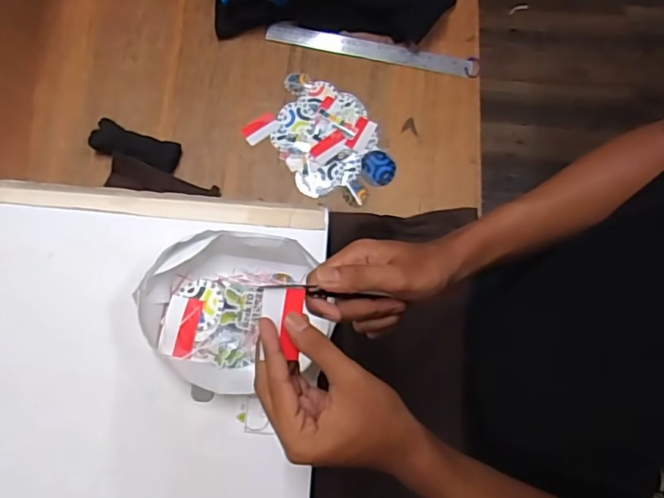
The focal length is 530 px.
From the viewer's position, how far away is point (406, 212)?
793mm

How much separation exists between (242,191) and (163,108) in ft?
0.600

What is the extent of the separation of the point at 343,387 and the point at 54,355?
363 mm

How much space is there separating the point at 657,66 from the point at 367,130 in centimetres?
142.6

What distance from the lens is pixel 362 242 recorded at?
433 millimetres

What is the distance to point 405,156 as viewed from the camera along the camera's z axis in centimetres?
80.4

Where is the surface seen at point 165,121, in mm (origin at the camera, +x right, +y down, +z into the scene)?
(-253, -194, 806)

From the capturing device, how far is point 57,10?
875mm

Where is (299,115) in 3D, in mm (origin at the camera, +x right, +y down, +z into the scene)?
(-49, -204, 807)

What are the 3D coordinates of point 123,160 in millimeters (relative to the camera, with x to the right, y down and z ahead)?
(-311, -133, 790)

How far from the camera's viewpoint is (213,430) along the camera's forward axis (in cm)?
55.8

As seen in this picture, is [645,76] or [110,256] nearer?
[110,256]

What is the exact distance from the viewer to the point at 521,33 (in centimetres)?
174.6

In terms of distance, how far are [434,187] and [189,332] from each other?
16.77 inches

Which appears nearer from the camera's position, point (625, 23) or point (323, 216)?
point (323, 216)

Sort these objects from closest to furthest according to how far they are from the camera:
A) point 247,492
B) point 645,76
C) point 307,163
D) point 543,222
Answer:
point 543,222 < point 247,492 < point 307,163 < point 645,76

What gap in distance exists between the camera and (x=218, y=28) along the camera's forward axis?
2.714 ft

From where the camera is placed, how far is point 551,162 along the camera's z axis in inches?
64.63

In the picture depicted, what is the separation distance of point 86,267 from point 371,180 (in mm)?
411

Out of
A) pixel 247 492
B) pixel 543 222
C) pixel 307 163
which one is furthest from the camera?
pixel 307 163

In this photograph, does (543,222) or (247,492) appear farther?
(247,492)

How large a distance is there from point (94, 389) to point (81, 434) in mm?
47

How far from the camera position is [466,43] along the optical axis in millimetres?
859
